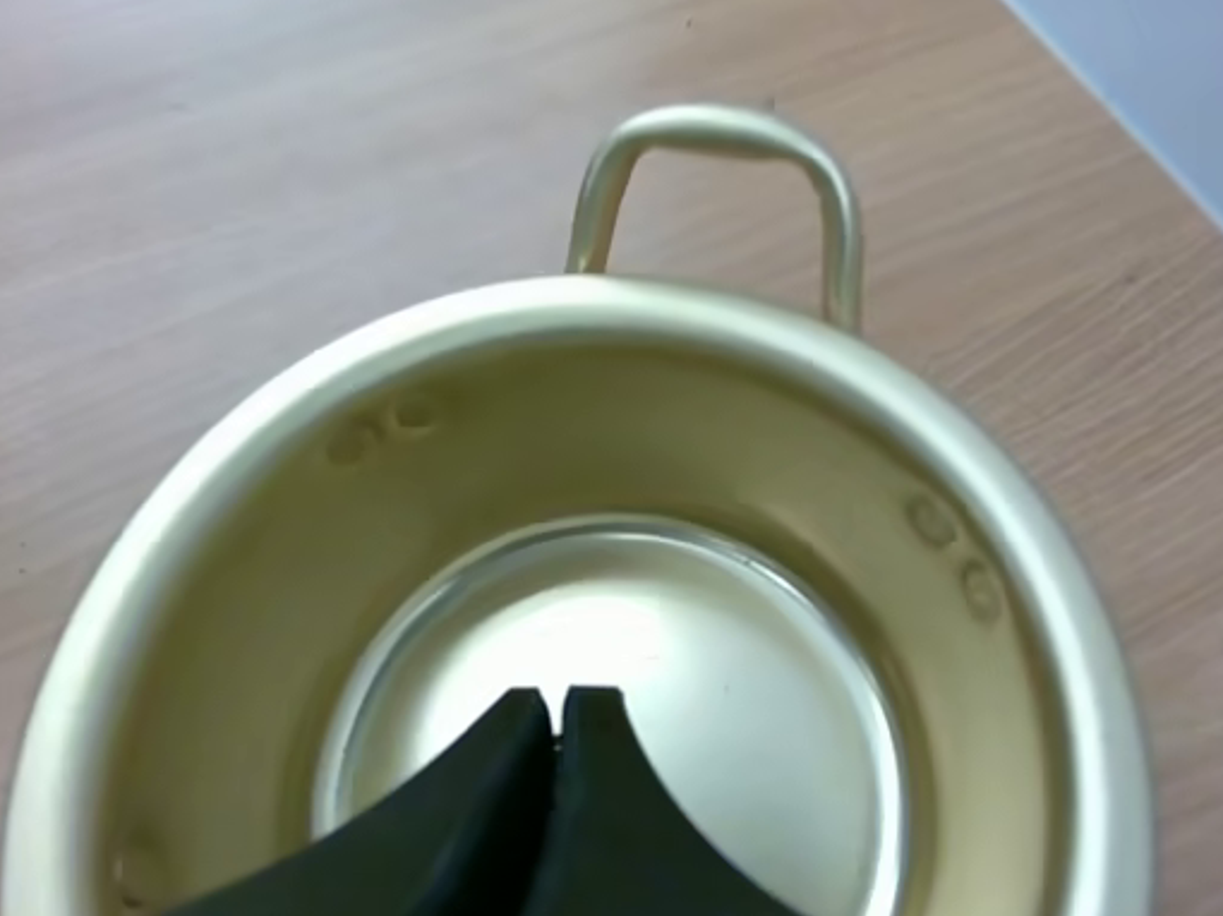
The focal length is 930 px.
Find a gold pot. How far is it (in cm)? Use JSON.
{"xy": [751, 511], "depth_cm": 19.2}
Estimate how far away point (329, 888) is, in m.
0.064
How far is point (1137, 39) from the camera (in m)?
0.265
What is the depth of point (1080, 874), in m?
0.121
